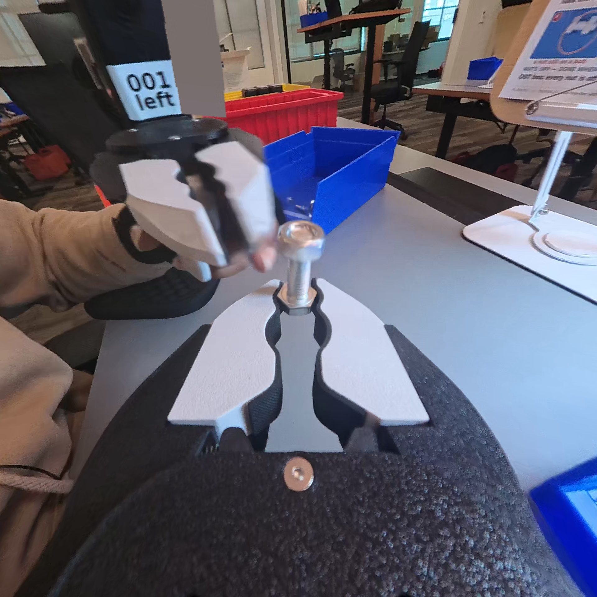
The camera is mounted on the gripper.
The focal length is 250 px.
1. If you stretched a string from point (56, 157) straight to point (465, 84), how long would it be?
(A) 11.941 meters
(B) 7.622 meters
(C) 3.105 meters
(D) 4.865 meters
(D)
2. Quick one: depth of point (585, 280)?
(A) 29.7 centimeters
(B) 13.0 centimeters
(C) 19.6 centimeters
(A)
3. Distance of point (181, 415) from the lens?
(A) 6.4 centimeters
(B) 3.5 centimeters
(A)
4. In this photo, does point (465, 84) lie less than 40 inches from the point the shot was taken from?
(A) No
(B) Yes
(A)
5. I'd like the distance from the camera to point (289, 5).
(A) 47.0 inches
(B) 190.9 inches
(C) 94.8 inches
(B)
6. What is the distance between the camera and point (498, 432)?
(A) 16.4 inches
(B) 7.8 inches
(B)
